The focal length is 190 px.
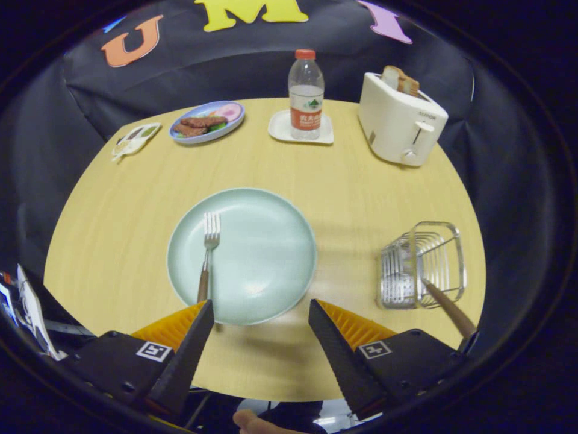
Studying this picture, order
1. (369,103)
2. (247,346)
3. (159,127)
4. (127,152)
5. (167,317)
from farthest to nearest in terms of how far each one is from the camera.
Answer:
(159,127)
(127,152)
(369,103)
(247,346)
(167,317)

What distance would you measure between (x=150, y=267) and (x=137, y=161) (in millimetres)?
359

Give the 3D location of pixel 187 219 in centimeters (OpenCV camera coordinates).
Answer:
(-15.5, 0.4, 26.9)

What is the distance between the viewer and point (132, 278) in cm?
23.4

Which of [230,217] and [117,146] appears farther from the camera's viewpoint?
[117,146]

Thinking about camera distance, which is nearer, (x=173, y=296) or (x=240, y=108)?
(x=173, y=296)

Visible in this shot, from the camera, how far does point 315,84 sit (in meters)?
0.252

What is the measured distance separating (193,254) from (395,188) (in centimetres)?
37.6

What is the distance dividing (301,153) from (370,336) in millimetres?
371

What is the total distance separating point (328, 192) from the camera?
0.325 metres

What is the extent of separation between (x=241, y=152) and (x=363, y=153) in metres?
0.262

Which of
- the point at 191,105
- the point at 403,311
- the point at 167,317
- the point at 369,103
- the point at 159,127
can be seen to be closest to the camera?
the point at 167,317

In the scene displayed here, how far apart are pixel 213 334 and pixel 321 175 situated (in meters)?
0.345

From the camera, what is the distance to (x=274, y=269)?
252 millimetres

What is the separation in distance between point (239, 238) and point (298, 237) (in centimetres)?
8.6

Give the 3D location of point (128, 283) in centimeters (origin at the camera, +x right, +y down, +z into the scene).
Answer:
(-27.1, 13.3, 22.8)

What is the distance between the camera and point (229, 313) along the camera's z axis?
21.3 cm

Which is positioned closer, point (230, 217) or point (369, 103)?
point (230, 217)

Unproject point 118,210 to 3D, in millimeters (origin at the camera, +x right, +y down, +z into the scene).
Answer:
(-373, -21, 306)

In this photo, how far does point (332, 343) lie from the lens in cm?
8.8

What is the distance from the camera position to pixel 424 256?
259 millimetres

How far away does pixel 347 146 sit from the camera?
15.33 inches

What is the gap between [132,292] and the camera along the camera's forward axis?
22.1 cm
